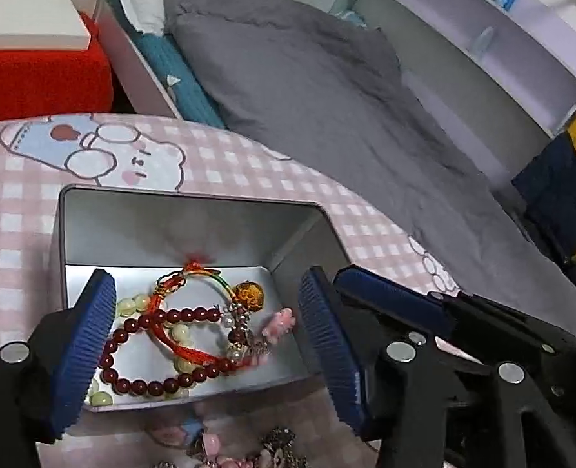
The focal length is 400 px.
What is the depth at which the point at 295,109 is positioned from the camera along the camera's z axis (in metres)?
0.898

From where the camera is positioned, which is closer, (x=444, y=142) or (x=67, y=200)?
(x=67, y=200)

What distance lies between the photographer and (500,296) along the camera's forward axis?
83.8 centimetres

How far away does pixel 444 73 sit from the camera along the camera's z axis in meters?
1.499

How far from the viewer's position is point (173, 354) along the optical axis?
18.8 cm

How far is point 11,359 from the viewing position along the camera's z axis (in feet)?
0.215

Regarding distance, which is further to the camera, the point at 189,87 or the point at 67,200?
the point at 189,87

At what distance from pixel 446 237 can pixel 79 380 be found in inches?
35.27

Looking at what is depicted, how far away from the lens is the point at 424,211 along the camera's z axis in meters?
0.890

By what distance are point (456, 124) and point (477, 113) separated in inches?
4.26

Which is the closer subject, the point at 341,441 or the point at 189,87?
the point at 341,441

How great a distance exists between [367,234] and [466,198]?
83.1cm

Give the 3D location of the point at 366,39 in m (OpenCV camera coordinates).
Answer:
(0.344, -0.756, 1.446)

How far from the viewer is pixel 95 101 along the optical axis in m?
0.999

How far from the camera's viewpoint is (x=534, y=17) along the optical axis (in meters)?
1.157

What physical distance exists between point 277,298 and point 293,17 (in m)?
1.204

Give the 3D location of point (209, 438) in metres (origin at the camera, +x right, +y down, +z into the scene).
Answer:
(-0.032, 0.098, 0.169)

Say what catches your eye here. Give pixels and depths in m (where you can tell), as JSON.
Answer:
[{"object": "open metal tin", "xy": [184, 223], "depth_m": 0.191}, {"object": "small pink charm", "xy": [278, 323], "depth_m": 0.234}, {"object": "pale cream bead strand", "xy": [128, 307]}, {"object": "red-and-gold cord bangle", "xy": [205, 283]}]
